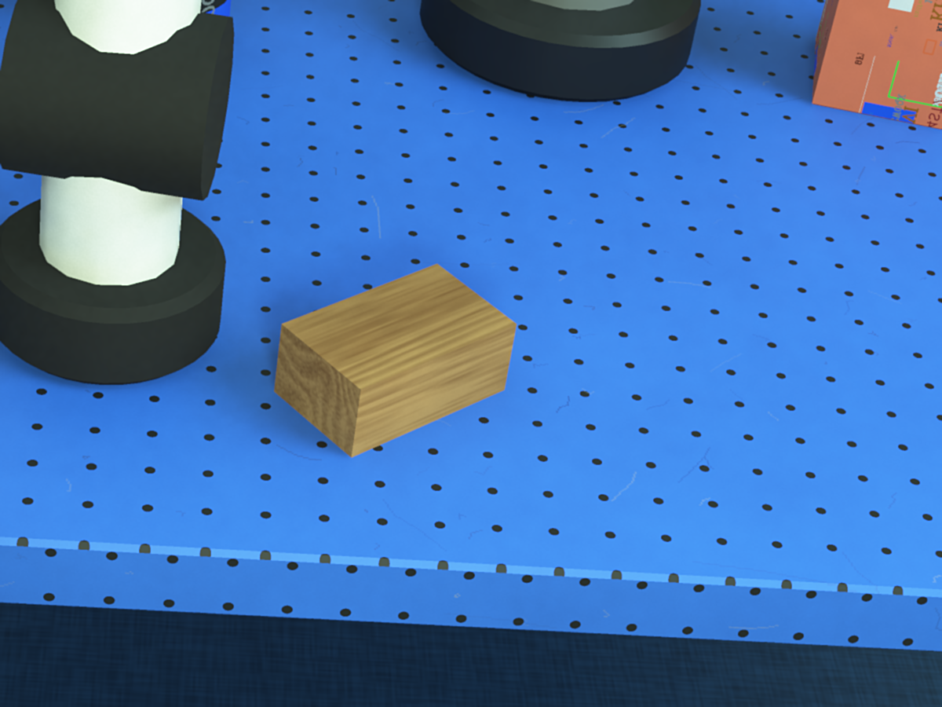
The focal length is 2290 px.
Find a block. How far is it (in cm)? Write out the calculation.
Pixel: (393, 358)
Opposite edges: (288, 403), (498, 310)
Span in the image = sqrt((498 - 288)^2 + (403 - 310)^2) = 230 px
Real span ≈ 8.6 cm
Distance = focal length * real span / span in the image = 2290 * 8.6 / 230 = 85.6 cm
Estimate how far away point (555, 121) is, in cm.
104.2
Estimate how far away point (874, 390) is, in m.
0.908
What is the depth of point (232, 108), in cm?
101.2
